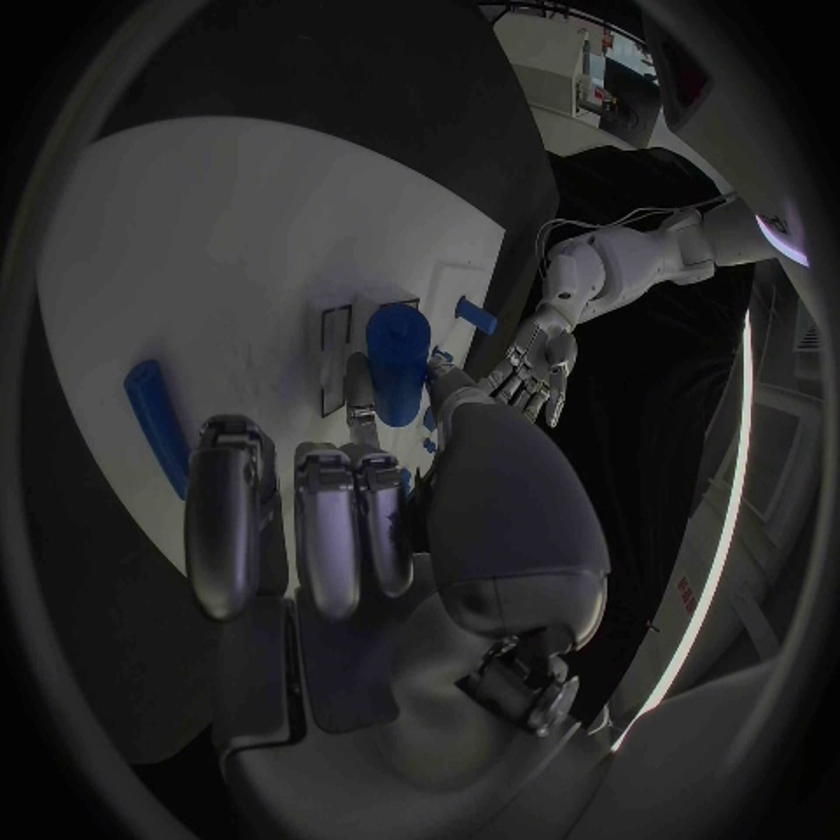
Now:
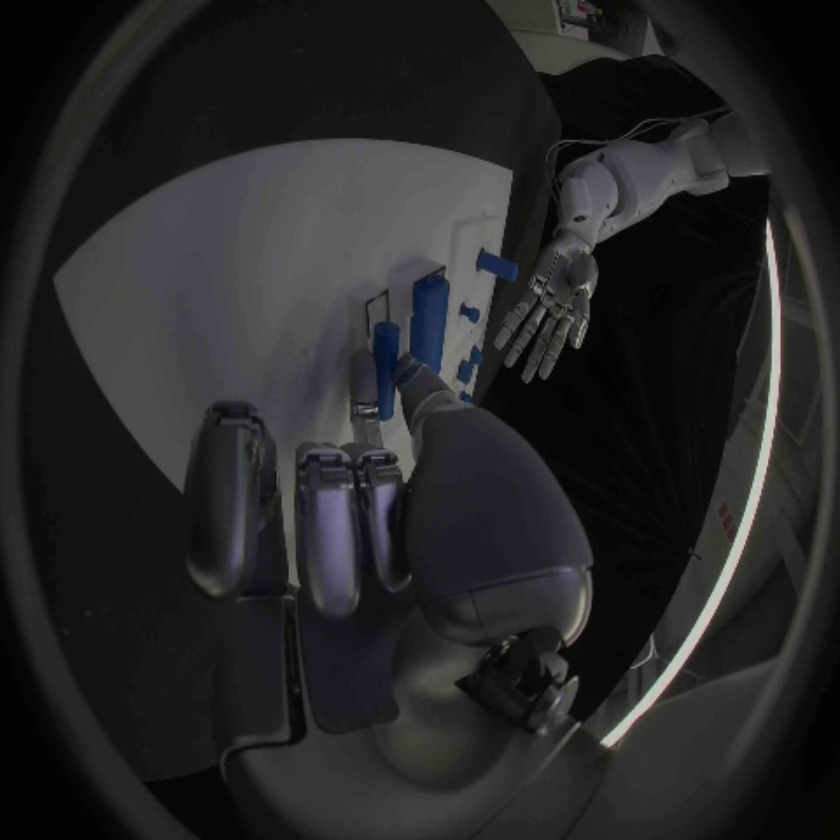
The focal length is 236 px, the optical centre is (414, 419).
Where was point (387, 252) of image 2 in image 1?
[360, 267]
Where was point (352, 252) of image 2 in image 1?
[320, 255]
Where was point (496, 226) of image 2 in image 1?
[480, 278]
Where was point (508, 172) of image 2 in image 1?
[500, 229]
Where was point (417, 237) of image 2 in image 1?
[395, 262]
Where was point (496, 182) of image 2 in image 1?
[486, 234]
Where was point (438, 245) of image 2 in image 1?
[417, 279]
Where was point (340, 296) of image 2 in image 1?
[299, 298]
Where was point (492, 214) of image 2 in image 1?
[478, 265]
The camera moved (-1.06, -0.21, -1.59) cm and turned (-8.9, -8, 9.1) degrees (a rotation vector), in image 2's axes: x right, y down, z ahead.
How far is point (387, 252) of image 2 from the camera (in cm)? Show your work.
Same point in image 1: (360, 267)
Lens distortion: too large to triangulate
Estimated depth ≈ 13.3 cm
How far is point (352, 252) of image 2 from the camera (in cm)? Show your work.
Same point in image 1: (320, 255)
Lens distortion: too large to triangulate
Estimated depth ≈ 11.3 cm
